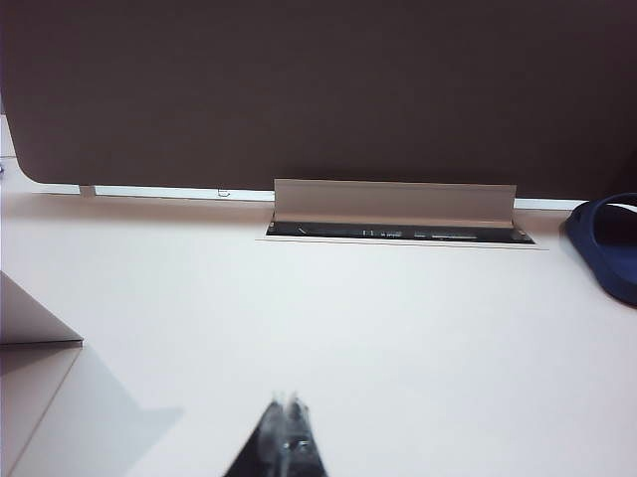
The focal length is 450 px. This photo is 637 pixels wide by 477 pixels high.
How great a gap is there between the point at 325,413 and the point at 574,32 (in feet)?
1.923

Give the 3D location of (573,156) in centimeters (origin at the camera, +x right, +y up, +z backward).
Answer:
(37.5, 12.1, -68.3)

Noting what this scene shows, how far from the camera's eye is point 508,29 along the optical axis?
60.3cm

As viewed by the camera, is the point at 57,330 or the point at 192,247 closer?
the point at 57,330

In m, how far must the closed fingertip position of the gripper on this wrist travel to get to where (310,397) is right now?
0.266

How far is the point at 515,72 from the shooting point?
629 mm

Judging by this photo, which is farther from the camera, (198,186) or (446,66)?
(198,186)

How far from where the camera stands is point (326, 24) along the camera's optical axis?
615 mm

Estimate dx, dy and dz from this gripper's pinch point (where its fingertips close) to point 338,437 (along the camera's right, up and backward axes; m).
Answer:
(0.019, -0.102, -0.218)

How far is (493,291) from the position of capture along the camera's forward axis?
503 millimetres

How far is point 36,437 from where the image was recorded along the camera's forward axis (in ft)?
1.004

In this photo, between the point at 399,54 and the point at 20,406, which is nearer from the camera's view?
the point at 20,406

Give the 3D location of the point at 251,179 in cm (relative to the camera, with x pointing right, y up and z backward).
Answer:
(-11.7, 9.3, -72.4)

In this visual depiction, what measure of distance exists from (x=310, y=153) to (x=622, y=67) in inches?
17.72

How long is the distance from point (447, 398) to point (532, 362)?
0.097 m

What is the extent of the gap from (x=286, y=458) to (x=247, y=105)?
514 mm

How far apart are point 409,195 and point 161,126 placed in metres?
0.392

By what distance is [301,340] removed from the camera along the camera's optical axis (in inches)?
16.27

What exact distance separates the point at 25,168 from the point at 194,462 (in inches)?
25.40

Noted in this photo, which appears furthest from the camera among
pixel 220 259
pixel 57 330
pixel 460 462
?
pixel 220 259

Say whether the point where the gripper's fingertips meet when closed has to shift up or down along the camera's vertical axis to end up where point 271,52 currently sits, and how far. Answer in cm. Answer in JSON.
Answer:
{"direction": "up", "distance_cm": 29.6}

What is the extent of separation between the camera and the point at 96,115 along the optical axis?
687mm

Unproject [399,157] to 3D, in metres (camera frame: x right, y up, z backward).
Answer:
(0.116, 0.123, -0.696)

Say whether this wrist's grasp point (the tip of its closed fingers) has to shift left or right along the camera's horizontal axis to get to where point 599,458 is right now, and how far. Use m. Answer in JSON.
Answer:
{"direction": "right", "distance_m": 0.193}

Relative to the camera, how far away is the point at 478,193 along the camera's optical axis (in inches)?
27.34

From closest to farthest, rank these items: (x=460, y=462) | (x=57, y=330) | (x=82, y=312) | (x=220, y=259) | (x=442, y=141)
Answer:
1. (x=460, y=462)
2. (x=57, y=330)
3. (x=82, y=312)
4. (x=220, y=259)
5. (x=442, y=141)

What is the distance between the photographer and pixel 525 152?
2.240 ft
